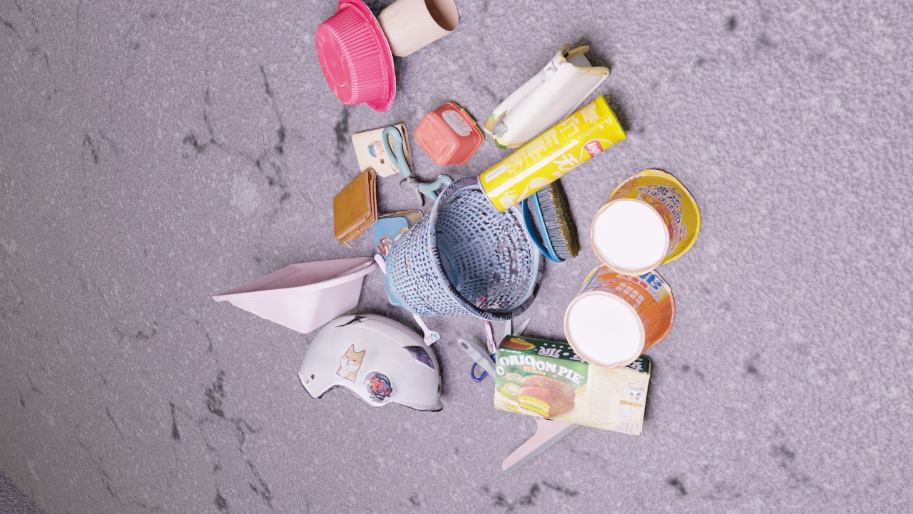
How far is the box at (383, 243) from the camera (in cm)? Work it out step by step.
Edges: (416, 209), (393, 304)
Real span across the line of sight ≈ 17.9 cm
Span in the image = sqrt((416 - 393)^2 + (304 - 209)^2) = 98 px
Focal length ≈ 650 px
Depth = focal length * real span / span in the image = 650 * 17.9 / 98 = 118.7 cm
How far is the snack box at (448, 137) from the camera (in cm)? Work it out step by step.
Edges: (427, 113), (469, 159)
Real span across the line of sight ≈ 10.1 cm
Span in the image = sqrt((469 - 427)^2 + (159 - 113)^2) = 62 px
Depth = focal length * real span / span in the image = 650 * 10.1 / 62 = 105.9 cm
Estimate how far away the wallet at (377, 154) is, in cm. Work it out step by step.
Edges: (356, 157), (409, 145)
Real span across the line of sight ≈ 9.7 cm
Span in the image = sqrt((409 - 356)^2 + (157 - 145)^2) = 54 px
Depth = focal length * real span / span in the image = 650 * 9.7 / 54 = 116.8 cm
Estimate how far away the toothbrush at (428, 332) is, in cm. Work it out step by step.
Edges: (379, 253), (434, 342)
Real span across the line of sight ≈ 18.9 cm
Span in the image = sqrt((434 - 379)^2 + (342 - 253)^2) = 105 px
Depth = focal length * real span / span in the image = 650 * 18.9 / 105 = 117.0 cm
